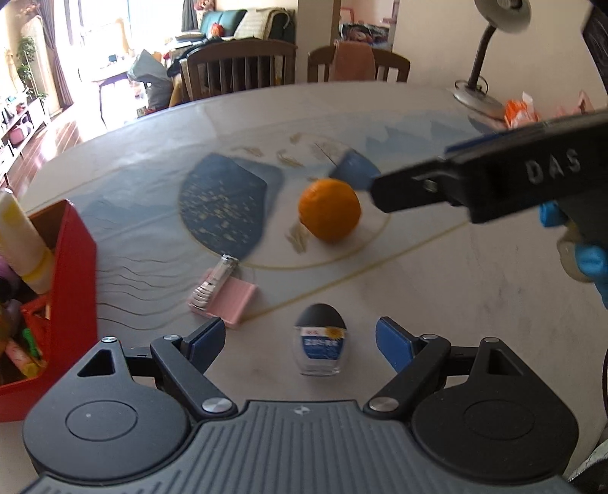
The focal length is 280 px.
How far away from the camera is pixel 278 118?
16.94 inches

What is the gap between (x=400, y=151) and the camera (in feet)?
1.259

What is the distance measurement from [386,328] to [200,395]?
0.094 m

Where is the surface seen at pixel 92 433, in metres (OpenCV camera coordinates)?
(-0.044, 0.038, 0.039)

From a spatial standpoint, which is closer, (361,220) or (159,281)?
(159,281)

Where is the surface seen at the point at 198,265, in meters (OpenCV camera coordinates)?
(-0.090, 0.010, 0.241)

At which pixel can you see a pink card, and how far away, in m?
(231,300), 0.212 m

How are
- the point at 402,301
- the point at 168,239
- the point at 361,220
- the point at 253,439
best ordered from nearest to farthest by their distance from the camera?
the point at 253,439 → the point at 402,301 → the point at 168,239 → the point at 361,220

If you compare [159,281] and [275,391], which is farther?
[159,281]

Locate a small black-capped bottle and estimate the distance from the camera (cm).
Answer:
(320, 344), 18.3 cm

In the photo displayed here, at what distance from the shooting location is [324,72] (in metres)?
0.926

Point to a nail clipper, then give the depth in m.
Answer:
[214,281], 0.217 m

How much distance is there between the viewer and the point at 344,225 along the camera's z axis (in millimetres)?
239

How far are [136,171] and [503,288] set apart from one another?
1.530 ft

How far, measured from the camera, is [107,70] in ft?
6.810

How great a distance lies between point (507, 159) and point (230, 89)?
1.268m

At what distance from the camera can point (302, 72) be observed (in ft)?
5.738

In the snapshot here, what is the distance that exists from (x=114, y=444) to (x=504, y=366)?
10.9 centimetres

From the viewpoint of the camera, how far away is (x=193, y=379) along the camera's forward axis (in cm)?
7.3

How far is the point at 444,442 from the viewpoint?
1.60 inches
